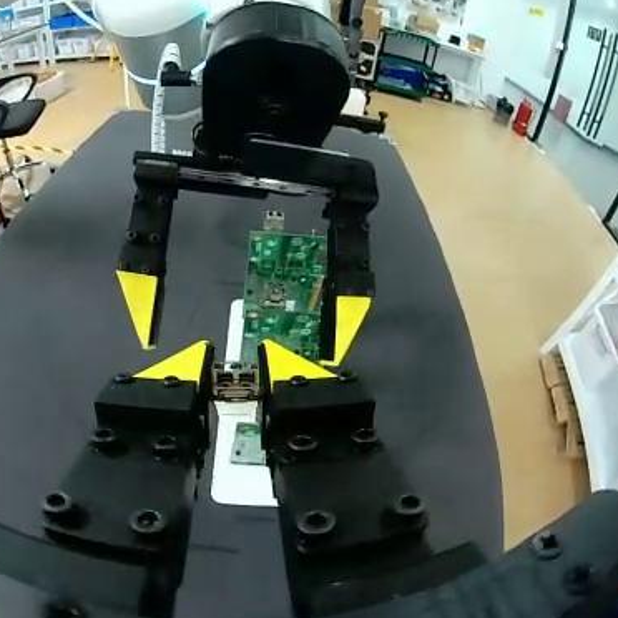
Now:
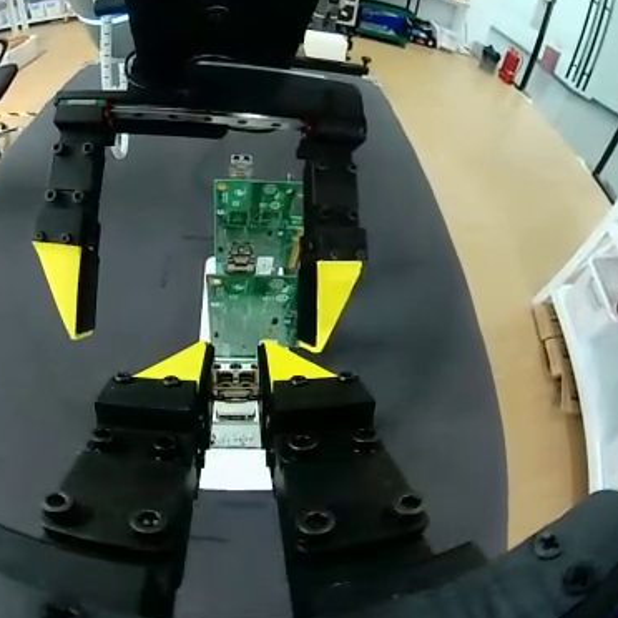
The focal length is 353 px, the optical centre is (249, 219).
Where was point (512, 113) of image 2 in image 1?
[524, 165]
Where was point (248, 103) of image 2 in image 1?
[288, 174]
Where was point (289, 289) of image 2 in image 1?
[312, 324]
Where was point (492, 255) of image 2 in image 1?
[501, 306]
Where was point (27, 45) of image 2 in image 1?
[54, 81]
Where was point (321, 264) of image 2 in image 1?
[340, 299]
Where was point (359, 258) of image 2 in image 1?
[369, 295]
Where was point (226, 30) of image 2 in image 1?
[279, 117]
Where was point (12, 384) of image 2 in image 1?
[42, 400]
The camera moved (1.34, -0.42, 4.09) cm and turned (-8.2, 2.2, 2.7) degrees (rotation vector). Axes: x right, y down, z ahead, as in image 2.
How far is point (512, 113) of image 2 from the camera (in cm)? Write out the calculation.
Match in image 1: (524, 165)
Lens distortion: too large to triangulate
Depth by eye ≈ 246.0 cm
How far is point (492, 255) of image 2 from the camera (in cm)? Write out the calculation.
Match in image 1: (501, 306)
Lens distortion: too large to triangulate
Depth by eye ≈ 136.7 cm
